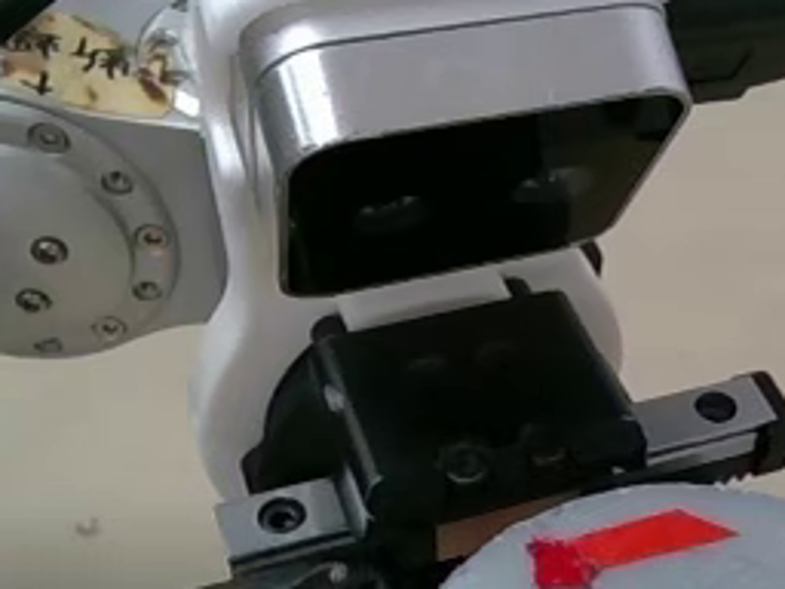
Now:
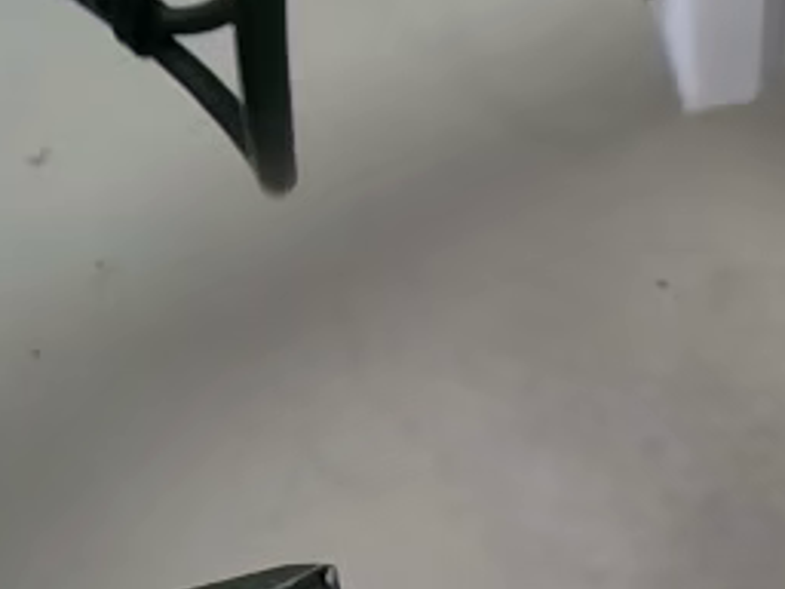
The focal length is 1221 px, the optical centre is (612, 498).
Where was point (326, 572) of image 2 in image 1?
on the gripper
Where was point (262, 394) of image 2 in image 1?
out of view
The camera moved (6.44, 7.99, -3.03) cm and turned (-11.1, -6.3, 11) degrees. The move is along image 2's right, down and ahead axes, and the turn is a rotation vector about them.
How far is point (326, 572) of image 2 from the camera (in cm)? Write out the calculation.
Same point in image 1: it moves with the camera, so can't triangulate
Depth ≈ 10.4 cm
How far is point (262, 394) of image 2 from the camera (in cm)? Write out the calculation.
Same point in image 1: out of view, so can't triangulate
Depth ≈ 32.1 cm
